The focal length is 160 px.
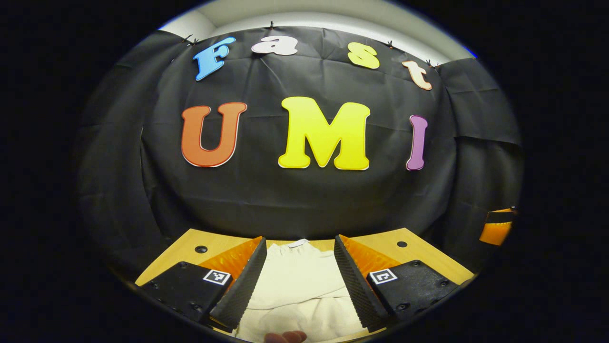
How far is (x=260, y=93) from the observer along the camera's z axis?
0.489 meters

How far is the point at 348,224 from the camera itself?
0.594 m

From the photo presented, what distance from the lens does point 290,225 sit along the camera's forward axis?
0.563 metres

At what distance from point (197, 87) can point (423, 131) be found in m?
1.085

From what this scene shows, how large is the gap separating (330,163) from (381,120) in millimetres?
299

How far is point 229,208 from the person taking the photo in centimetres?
53.3

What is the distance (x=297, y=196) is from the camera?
0.541 metres

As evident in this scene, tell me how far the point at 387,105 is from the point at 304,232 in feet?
2.312

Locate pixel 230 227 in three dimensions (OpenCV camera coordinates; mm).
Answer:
(-307, 250, 548)

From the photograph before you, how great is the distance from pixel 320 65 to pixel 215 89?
0.461 meters

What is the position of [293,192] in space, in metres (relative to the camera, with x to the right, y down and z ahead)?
(-0.036, 0.071, 0.536)

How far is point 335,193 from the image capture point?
0.554 meters

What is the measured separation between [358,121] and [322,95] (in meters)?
0.174

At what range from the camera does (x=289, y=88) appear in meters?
0.487

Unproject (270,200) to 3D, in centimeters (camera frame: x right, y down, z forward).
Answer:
(-12.2, 10.8, 53.6)

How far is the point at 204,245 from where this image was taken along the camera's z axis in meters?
0.425

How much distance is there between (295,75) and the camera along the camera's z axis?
1.583 ft

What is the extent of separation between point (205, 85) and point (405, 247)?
1.176 metres
